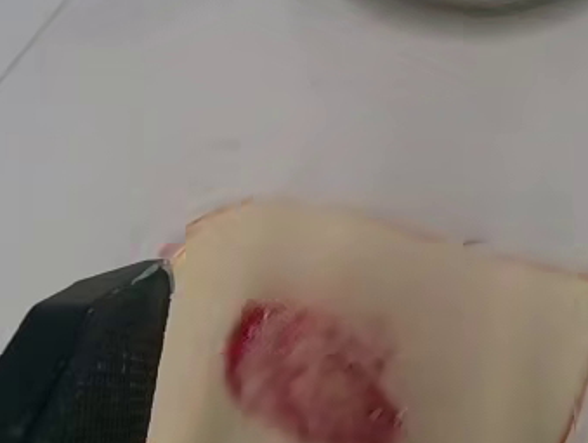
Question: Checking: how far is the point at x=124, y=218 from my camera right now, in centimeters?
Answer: ~25.4 cm

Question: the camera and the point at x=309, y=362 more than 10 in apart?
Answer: no

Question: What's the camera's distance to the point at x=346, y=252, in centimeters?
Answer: ~21.9 cm

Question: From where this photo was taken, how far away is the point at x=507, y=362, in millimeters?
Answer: ~187 mm

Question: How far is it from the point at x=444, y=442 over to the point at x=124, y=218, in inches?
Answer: ~5.5 in

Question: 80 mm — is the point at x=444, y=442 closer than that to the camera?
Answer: no

